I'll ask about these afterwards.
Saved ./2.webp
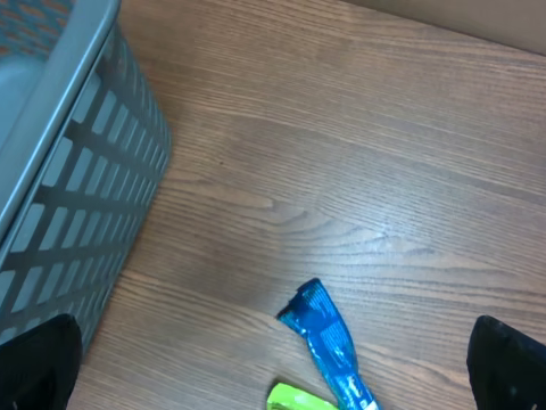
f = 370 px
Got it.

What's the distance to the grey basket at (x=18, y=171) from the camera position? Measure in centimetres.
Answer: 14.8 centimeters
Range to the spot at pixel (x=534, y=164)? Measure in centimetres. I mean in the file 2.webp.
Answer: 42.4 centimeters
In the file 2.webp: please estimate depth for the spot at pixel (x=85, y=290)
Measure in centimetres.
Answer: 30.7 centimeters
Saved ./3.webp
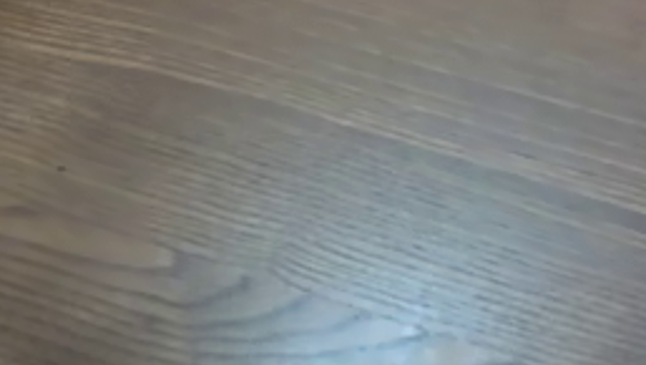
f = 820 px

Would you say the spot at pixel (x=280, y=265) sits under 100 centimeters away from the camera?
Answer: yes
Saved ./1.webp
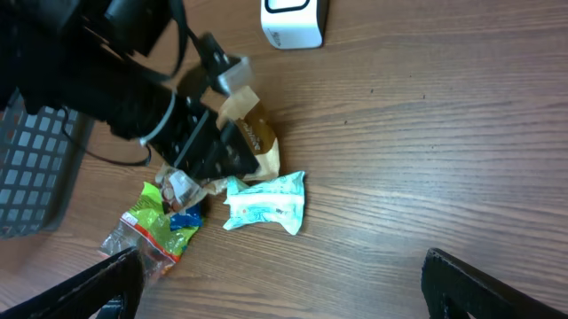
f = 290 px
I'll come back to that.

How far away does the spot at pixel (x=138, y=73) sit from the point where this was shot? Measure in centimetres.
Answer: 24.9 centimeters
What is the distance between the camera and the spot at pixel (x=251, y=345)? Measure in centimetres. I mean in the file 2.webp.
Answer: 40.5 centimeters
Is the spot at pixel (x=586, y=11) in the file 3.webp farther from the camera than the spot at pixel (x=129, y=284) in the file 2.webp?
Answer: yes
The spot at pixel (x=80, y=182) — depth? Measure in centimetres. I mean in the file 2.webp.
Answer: 23.1 centimeters
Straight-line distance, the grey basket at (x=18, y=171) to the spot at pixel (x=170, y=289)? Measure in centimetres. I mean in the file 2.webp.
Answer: 28.6 centimeters
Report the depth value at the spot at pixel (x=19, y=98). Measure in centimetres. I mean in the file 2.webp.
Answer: 41.8 centimeters
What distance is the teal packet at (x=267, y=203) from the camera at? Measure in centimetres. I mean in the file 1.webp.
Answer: 40.4 centimeters
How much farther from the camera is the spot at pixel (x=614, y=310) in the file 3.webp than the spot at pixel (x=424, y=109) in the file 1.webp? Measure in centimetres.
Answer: 7.8 centimeters
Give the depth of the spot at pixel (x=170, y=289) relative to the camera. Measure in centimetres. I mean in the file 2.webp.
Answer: 41.2 centimeters
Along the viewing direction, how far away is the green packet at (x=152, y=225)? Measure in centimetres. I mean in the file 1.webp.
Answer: 46.9 centimeters
